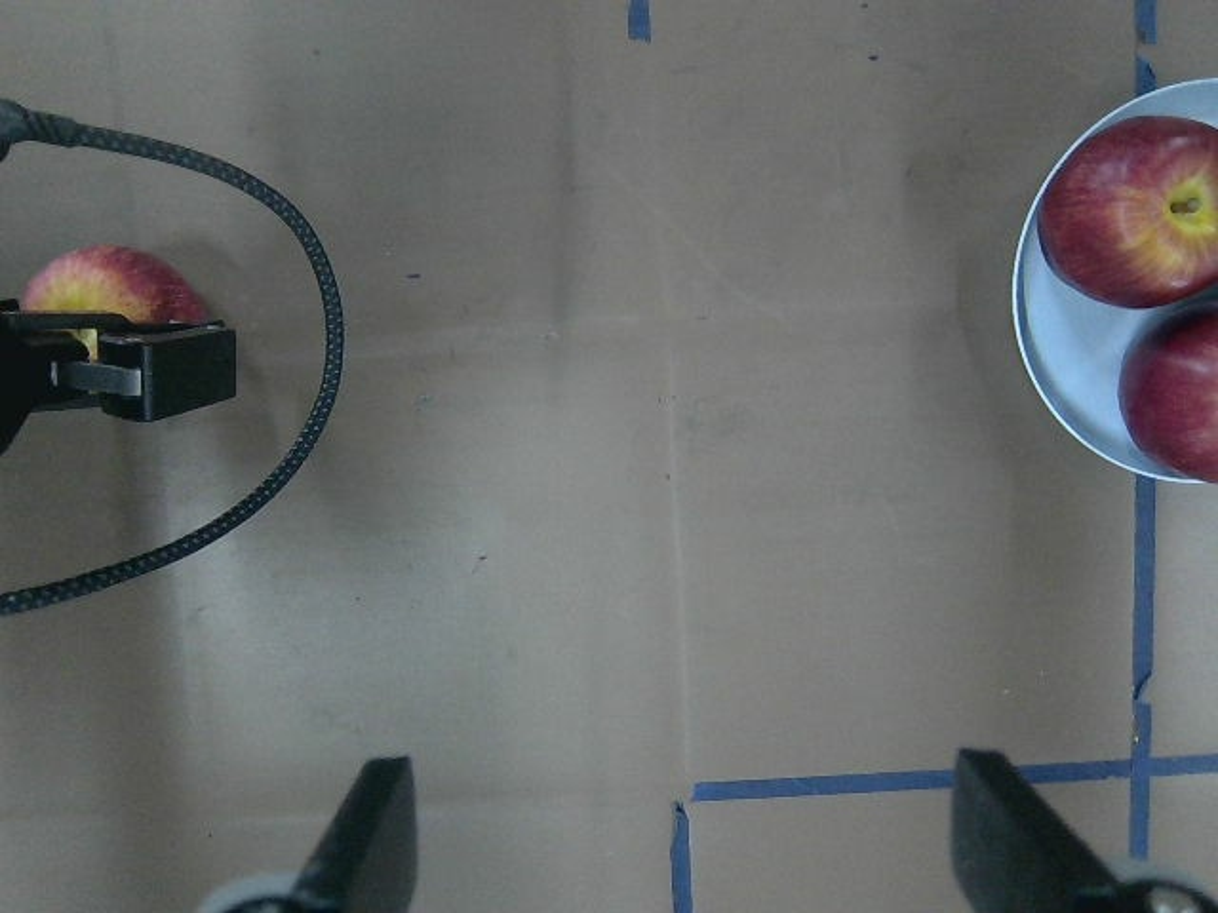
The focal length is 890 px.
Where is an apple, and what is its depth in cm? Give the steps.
Pixel: (1127, 219)
Opposite edges: (1127, 118), (1127, 307)
Span in pixels = 307 - 118 = 189 px
True span ≈ 7.7 cm
Distance from the camera = focal length × true span / span in pixels = 890 × 7.7 / 189 = 36.3 cm
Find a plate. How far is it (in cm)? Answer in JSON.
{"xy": [1076, 337], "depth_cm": 41.7}
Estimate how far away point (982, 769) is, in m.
0.14
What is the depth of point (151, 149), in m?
0.42
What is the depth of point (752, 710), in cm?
44.6
